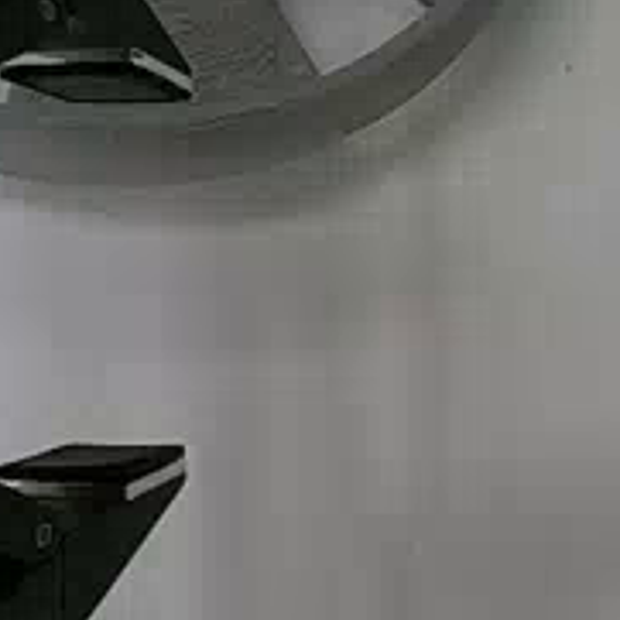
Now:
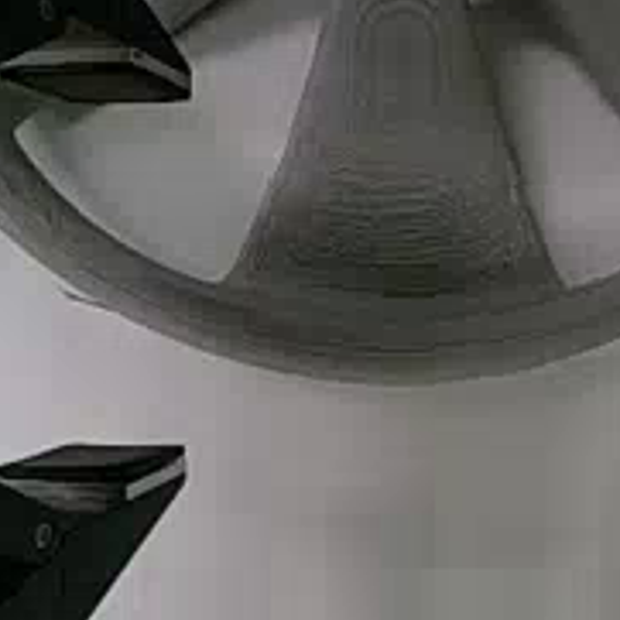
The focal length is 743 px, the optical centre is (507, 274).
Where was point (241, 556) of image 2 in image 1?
[74, 368]
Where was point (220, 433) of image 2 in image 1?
[29, 262]
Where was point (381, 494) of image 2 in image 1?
[199, 291]
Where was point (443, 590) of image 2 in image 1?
[271, 360]
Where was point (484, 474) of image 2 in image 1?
[288, 259]
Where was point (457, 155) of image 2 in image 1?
out of view
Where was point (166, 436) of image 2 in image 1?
out of view
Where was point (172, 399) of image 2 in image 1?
out of view
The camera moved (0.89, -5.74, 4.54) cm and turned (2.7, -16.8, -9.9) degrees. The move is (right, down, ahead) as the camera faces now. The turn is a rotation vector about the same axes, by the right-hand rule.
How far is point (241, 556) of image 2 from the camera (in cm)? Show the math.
In image 1: (74, 368)
Lens distortion: small
Corrected for the turn = (74, 368) rotated by (-2.7, 16.8, 9.9) degrees = (316, 341)
Shift in y = 341 − 556 = -215 px
Pixels from centre = 341 − 274 = 67 px
Depth = (focal length × move down − pixels from centre × move ahead) ÷ shift = (743 × (-5.74) − 67 × 4.54) ÷ (-215) = (-4264.82 − 304.18) ÷ (-215) = -4569 ÷ (-215) = 21.3 cm
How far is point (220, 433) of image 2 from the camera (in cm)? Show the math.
In image 1: (29, 262)
Lens distortion: small
Corrected for the turn = (29, 262) rotated by (-2.7, 16.8, 9.9) degrees = (299, 242)
Shift in y = 242 − 433 = -191 px
Pixels from centre = 242 − 274 = -32 px
Depth = (focal length × move down − pixels from centre × move ahead) ÷ shift = (743 × (-5.74) − (-32) × 4.54) ÷ (-191) = (-4264.82 − (-145.28)) ÷ (-191) = -4119.54 ÷ (-191) = 21.6 cm
